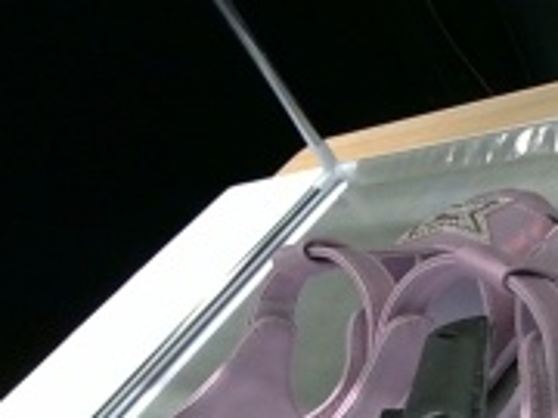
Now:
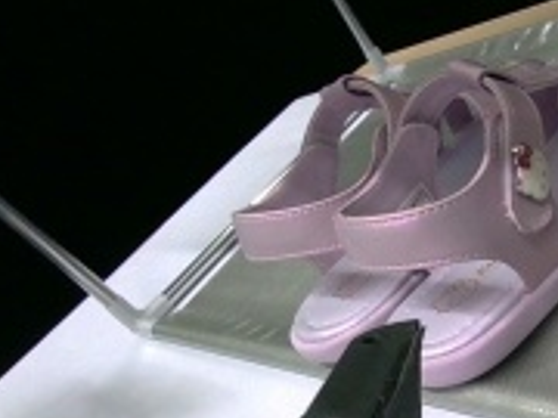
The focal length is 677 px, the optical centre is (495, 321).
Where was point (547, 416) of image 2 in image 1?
out of view
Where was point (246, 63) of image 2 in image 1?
[170, 130]
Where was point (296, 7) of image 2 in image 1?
[225, 72]
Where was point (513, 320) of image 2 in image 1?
out of view
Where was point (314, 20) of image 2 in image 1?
[245, 85]
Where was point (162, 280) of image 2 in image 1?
out of view
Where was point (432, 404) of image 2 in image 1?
out of view
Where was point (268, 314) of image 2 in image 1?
out of view
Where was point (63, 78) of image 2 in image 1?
out of view
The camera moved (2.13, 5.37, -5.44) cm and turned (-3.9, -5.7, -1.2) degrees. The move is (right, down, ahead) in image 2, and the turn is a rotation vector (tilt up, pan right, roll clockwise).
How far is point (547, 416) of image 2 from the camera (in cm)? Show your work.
In image 1: out of view, so can't triangulate
Depth ~ 18.6 cm
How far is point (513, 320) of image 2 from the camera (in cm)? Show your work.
In image 1: out of view, so can't triangulate
Depth ~ 20.1 cm
